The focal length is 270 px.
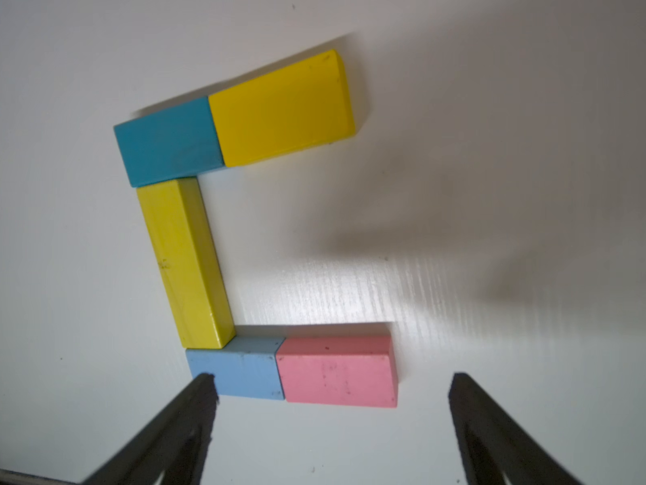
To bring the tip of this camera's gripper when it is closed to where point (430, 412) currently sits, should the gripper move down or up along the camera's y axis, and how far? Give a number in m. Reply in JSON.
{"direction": "down", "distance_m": 0.034}

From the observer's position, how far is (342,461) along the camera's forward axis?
0.165 m

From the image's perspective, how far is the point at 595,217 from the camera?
0.105m

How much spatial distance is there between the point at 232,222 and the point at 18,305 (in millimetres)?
203

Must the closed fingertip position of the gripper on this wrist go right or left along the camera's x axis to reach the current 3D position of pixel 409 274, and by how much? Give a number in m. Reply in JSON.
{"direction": "right", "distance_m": 0.039}

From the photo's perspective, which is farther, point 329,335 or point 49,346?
point 49,346

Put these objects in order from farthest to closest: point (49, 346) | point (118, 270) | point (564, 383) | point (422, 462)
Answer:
1. point (49, 346)
2. point (118, 270)
3. point (422, 462)
4. point (564, 383)

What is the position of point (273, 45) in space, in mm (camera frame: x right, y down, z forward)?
(-22, -83, 122)

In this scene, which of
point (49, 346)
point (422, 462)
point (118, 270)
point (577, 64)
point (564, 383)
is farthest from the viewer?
point (49, 346)

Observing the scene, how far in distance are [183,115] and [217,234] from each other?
57 millimetres

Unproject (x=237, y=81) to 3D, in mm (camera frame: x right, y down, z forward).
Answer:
(-41, -72, 130)

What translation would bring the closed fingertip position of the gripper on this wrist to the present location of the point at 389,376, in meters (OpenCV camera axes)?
(0.030, 0.010, 0.035)

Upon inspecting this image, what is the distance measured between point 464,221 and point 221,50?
13.4 cm

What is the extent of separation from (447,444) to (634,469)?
79 mm

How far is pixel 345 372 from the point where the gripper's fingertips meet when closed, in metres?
0.043

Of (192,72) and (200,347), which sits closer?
(192,72)

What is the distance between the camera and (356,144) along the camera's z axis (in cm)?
12.2

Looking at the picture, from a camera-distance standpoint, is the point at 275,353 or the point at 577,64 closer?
the point at 577,64

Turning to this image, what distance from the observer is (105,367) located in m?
0.203

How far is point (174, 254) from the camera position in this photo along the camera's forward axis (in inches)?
5.82

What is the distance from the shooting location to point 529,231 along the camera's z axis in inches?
4.40

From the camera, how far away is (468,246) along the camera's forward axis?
119 millimetres

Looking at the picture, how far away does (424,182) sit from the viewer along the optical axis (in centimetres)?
11.8

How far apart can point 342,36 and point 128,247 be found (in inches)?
6.44

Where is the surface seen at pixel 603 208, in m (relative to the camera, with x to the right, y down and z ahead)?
(0.109, -0.012, 0.103)

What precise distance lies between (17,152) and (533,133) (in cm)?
28.7

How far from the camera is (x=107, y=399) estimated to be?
0.211m
